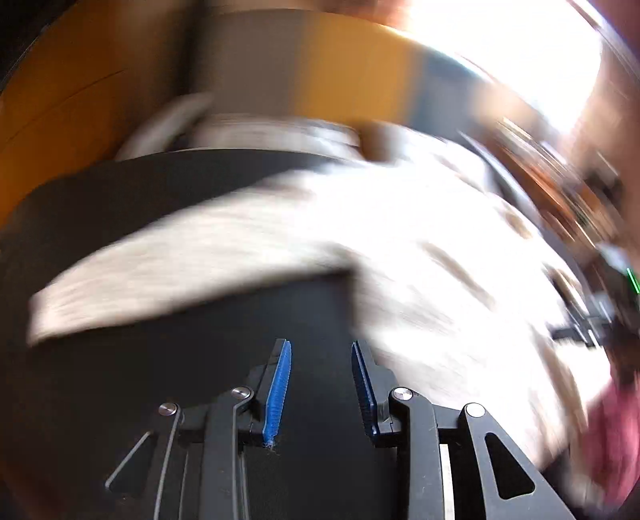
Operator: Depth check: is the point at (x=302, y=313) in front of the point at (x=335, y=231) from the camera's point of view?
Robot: yes
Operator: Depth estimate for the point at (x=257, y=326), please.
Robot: It's roughly 8.1 inches from the lens.
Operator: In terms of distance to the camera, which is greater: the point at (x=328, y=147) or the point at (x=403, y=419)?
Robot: Looks like the point at (x=328, y=147).
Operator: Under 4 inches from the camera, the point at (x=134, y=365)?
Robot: no
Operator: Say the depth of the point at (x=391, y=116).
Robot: It's 31.5 inches away.
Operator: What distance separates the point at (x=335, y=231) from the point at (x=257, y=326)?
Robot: 5.2 inches
